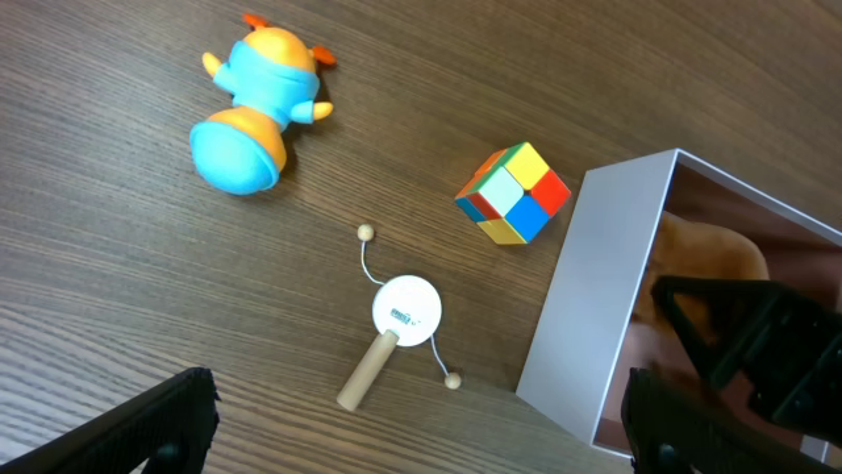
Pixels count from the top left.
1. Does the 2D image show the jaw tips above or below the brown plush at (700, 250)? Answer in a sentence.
The jaw tips appear below the brown plush at (700, 250) in the 2D image.
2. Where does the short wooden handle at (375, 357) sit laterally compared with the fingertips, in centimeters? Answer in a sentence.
The horizontal offset in the image from the tool tip to the short wooden handle at (375, 357) is 3.1 cm to the left.
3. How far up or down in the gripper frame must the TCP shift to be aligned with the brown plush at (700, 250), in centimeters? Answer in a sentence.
For the arm to point straight at the brown plush at (700, 250), its up/down shift in the tool frame is 7.5 cm down.
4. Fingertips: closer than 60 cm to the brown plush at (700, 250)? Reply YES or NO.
YES
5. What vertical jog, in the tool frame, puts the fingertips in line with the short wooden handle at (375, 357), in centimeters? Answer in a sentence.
The up/down offset of the short wooden handle at (375, 357) from the tool axis, in gripper coordinates, is 13.0 cm down.
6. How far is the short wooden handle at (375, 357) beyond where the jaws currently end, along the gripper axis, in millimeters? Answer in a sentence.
Along where the gripper points, the separation between its tips and the short wooden handle at (375, 357) is 155 mm.
